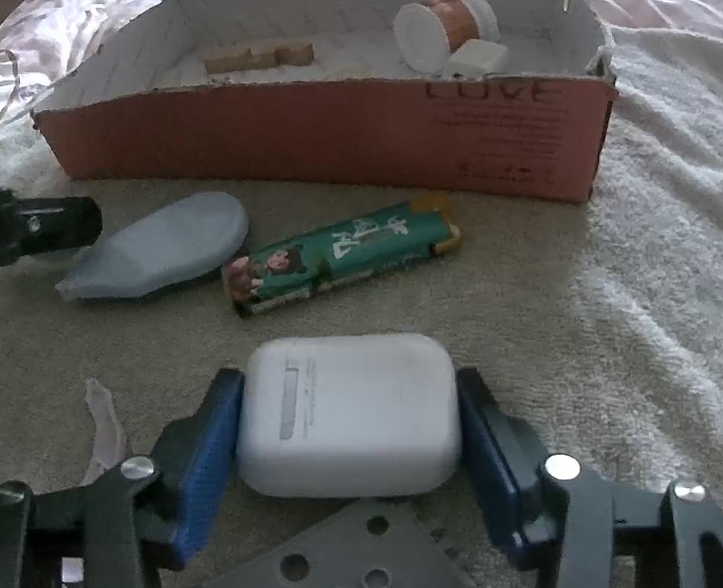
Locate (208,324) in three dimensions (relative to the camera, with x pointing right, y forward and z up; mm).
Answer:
(-51, 147, -11)

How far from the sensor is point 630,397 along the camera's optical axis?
4.39 inches

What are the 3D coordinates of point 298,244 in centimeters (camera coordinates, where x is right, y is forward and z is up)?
(-2.1, 15.0, 1.6)

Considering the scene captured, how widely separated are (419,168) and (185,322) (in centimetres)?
10.1

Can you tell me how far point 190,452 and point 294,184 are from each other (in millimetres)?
127

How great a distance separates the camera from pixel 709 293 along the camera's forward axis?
12.5 centimetres

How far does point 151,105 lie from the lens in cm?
16.2

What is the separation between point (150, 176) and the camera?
203 millimetres

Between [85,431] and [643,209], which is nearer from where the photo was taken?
[85,431]

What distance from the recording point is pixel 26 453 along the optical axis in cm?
12.2

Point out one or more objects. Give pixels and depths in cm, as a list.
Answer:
- white earbud case (349, 416): 10.1 cm
- green packet (341, 260): 14.4 cm

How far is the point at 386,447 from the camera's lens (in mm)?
96

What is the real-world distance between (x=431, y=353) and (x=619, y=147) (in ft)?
0.472

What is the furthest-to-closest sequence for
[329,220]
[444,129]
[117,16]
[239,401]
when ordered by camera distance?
[117,16] → [329,220] → [444,129] → [239,401]

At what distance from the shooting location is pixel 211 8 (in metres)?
0.277

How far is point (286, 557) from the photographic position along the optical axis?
0.317 feet

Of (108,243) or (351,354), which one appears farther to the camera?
(108,243)

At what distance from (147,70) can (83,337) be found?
216 mm
